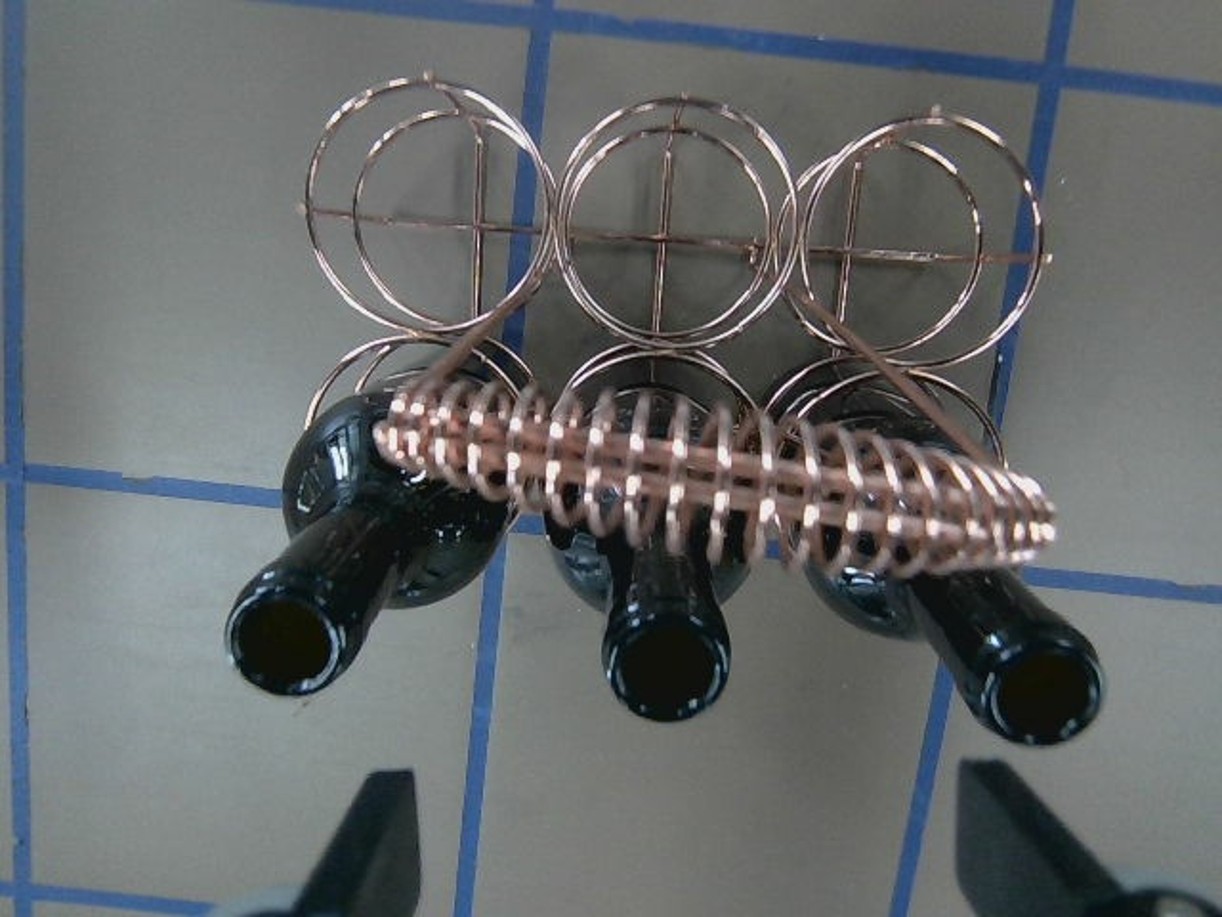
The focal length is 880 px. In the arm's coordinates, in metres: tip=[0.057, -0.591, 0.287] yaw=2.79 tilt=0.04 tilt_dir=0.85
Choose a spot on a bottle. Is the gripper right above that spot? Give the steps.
Bottle: at (384, 535)
Spot straight below the gripper: (673, 710)
Gap right in the picture ≈ -0.071 m
Gap up in the picture ≈ 0.033 m
Picture right, in the arm's axes = (cos(yaw), sin(yaw)) = (cos(2.79), sin(2.79)) = (-0.939, 0.344)
Picture up, in the arm's axes = (-sin(yaw), cos(yaw)) = (-0.344, -0.939)
Move = gap right × picture right + gap up × picture up = -0.071 × (-0.939, 0.344) + 0.033 × (-0.344, -0.939) = (0.055, -0.055) m
Target = tip + move = (0.057, -0.591) + (0.055, -0.055) = (0.112, -0.646) m
Distance to move = √(0.055² + (-0.055)²) = 0.078 m
Lined up (within 0.02 m)? 0.078 ≥ 0.02, so no
